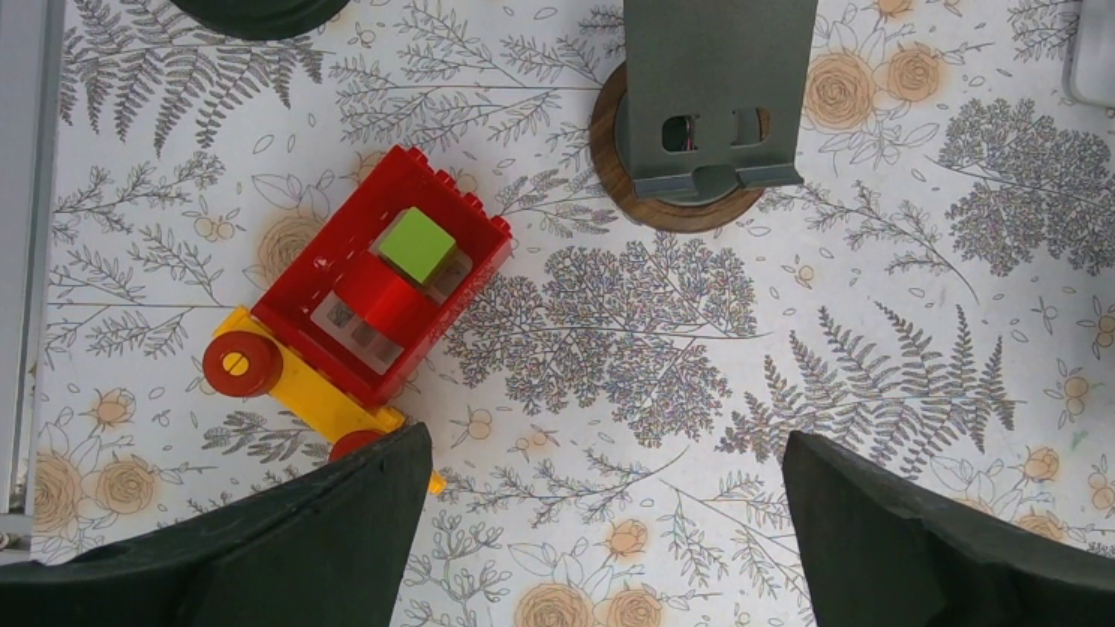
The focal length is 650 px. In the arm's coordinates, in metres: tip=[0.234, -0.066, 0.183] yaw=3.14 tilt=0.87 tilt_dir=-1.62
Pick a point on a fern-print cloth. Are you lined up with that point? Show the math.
Fern-print cloth: at (925, 314)
Going straight down, the gripper lands at: (588, 402)
Error right in the image ~ 0.172 m
Error up in the image ~ 0.046 m
Image right, in the arm's axes = (cos(yaw), sin(yaw)) = (cos(3.14), sin(3.14)) = (-1.000, 0.002)
Image up, in the arm's axes = (-sin(yaw), cos(yaw)) = (-0.002, -1.000)
Move = error right * image right + error up * image up = 0.172 * (-1.000, 0.002) + 0.046 * (-0.002, -1.000) = (-0.172, -0.046) m
New position = tip + move = (0.234, -0.066) + (-0.172, -0.046) = (0.062, -0.112) m
Distance to move = sqrt((-0.172)**2 + (-0.046)**2) = 0.178 m
Lined up (within 0.02 m)? 0.178 >= 0.02, so no
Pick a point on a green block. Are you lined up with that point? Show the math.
Green block: at (417, 246)
Going straight down, the gripper lands at: (588, 402)
Error right in the image ~ -0.077 m
Error up in the image ~ 0.072 m
Image right, in the arm's axes = (cos(yaw), sin(yaw)) = (cos(3.14), sin(3.14)) = (-1.000, 0.002)
Image up, in the arm's axes = (-sin(yaw), cos(yaw)) = (-0.002, -1.000)
Move = error right * image right + error up * image up = -0.077 * (-1.000, 0.002) + 0.072 * (-0.002, -1.000) = (0.077, -0.072) m
New position = tip + move = (0.234, -0.066) + (0.077, -0.072) = (0.311, -0.138) m
Distance to move = sqrt(0.077**2 + (-0.072)**2) = 0.105 m
Lined up (within 0.02 m)? 0.105 >= 0.02, so no
